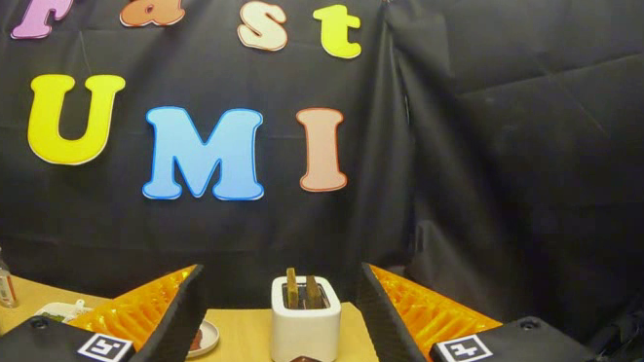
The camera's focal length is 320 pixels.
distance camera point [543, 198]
69.3 cm
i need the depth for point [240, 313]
75.4 cm
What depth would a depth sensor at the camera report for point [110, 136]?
78.9 cm
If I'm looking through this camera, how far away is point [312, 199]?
107.1 cm
